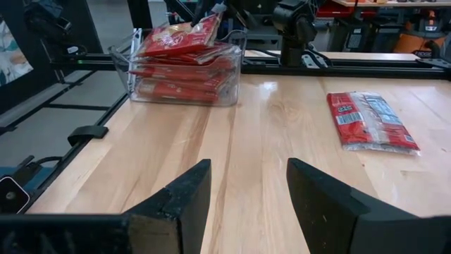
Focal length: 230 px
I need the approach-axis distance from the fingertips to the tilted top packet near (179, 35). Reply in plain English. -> I'd say 37.6 cm.
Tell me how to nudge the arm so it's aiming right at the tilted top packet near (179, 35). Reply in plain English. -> I'd say 10.2 cm left and 6.8 cm up.
